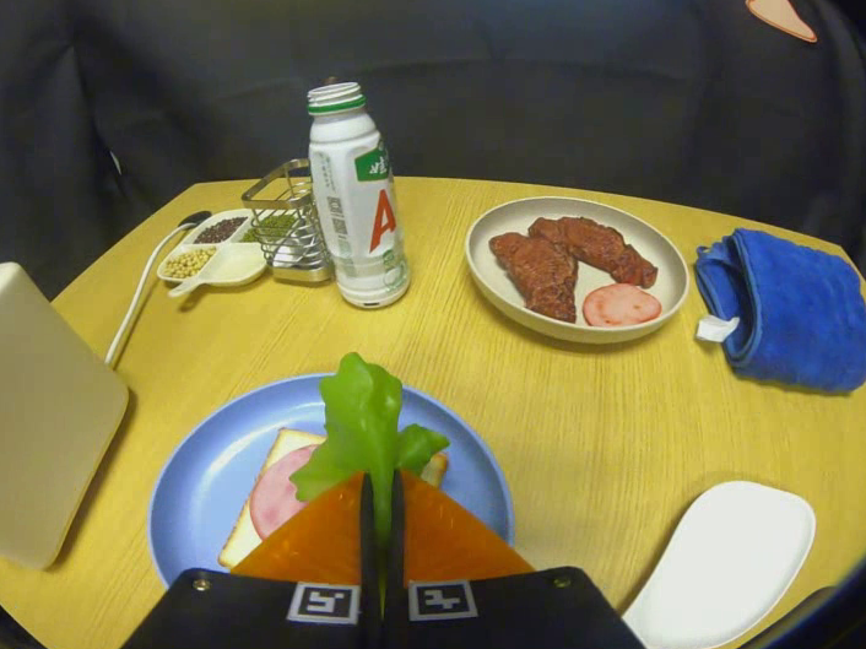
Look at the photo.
Q1. How wide is the white bottle at (356, 200) where the fingers would close on it, in centimeters?
A1. 5.6

Q2. Judging from the image, how far is the blue plate at (196, 476) from the white bottle at (356, 200), in centimeters?
A2. 23.6

Q3. At what distance from the camera does the blue plate at (196, 476) appear, in centimeters?
A3. 21.3

